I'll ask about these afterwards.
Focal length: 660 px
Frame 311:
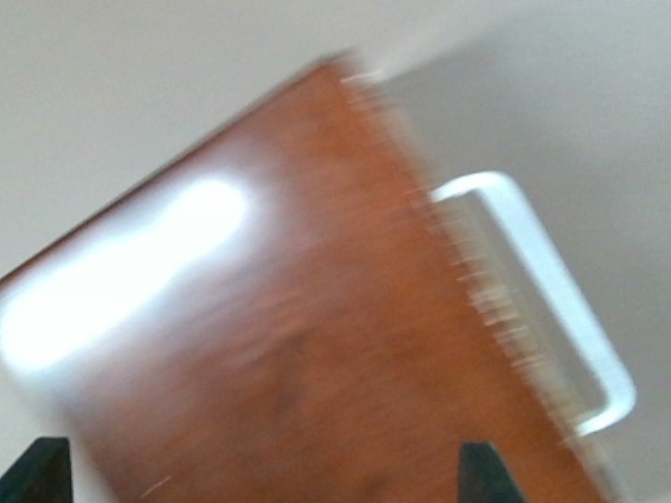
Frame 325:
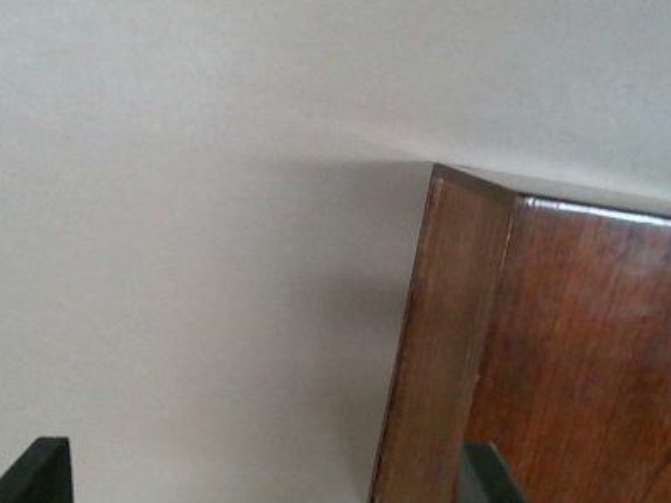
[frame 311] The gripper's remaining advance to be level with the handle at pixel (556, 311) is 14 in.
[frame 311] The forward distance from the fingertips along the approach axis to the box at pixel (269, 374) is 7 in.
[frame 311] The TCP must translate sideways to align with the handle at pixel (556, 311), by 8 in to the right.
